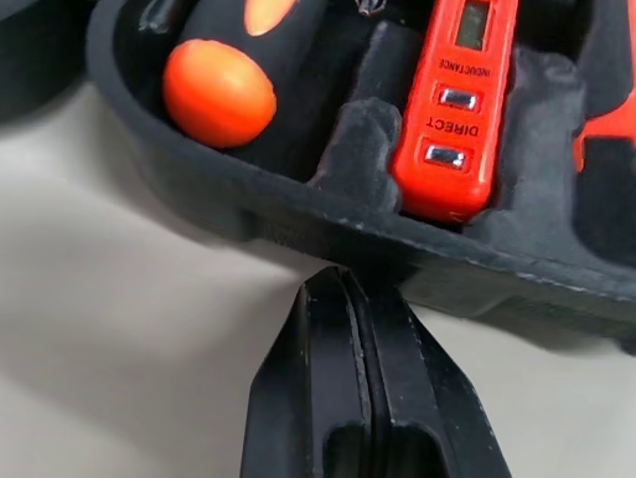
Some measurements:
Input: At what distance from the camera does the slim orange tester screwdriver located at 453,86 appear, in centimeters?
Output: Roughly 10.1 cm.
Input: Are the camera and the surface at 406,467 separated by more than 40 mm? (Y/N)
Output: Y
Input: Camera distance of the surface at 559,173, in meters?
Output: Looks like 0.098 m.
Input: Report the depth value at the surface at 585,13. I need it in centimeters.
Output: The camera is 12.5 cm from the surface at 585,13.
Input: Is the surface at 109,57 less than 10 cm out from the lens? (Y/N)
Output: Y
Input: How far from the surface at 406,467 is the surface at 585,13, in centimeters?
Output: Around 12.0 cm.
